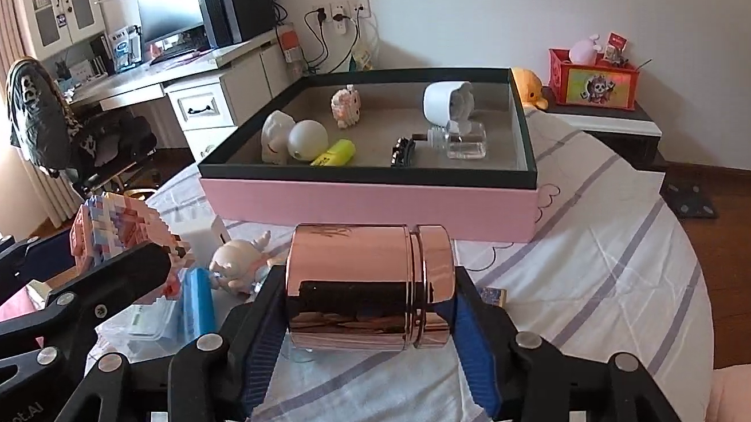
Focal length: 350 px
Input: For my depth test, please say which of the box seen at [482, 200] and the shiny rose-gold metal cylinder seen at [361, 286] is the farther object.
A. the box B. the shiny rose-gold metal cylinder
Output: A. the box
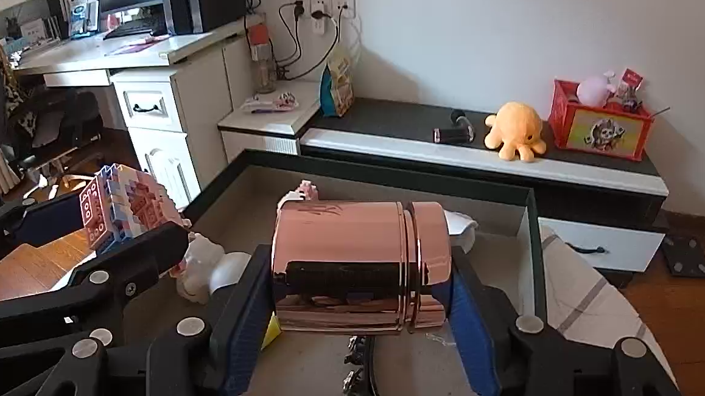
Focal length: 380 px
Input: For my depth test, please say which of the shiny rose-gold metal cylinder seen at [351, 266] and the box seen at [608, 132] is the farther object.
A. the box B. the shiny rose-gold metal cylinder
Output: A. the box
